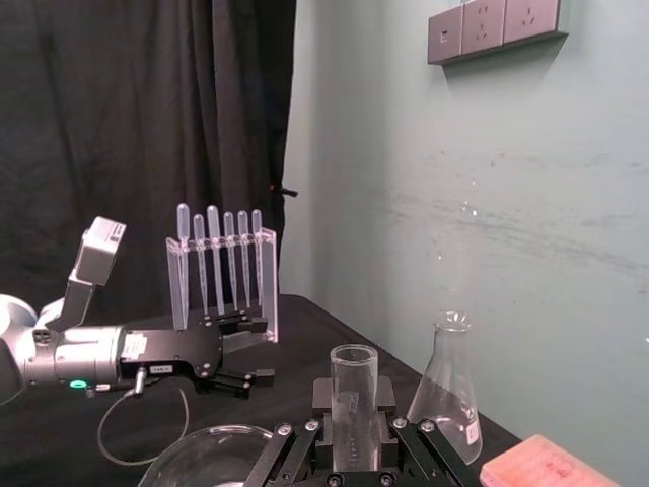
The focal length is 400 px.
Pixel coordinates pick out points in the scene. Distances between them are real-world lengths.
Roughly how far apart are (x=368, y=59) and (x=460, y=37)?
1.120 feet

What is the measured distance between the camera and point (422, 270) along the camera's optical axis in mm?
942

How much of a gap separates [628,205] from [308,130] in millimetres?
971

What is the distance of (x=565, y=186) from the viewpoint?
0.63m

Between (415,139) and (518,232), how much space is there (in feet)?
1.08

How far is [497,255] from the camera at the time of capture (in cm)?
75.7

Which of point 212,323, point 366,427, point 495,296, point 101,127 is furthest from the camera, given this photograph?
point 101,127

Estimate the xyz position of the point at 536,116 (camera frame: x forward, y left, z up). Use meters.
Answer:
(0.661, -0.352, 0.219)

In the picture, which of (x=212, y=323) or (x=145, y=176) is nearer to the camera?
(x=212, y=323)

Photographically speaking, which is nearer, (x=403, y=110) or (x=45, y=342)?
(x=45, y=342)

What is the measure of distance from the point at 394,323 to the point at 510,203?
0.47 meters

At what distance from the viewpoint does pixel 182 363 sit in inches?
15.47

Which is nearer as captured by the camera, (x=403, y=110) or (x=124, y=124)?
(x=403, y=110)

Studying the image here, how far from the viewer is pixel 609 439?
616mm

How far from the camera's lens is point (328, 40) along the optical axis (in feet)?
3.83

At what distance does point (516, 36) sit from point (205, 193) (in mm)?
766

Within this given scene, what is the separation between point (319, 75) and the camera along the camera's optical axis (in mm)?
1231

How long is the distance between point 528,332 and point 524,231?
182mm

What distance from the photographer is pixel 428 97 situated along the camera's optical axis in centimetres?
86.5

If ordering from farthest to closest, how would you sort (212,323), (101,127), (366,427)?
(101,127)
(212,323)
(366,427)

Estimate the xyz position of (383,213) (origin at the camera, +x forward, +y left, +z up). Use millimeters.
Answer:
(1044, -150, 88)

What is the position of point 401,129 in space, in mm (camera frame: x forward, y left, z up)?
(950, -178, 281)

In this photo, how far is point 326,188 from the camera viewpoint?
1.29 meters
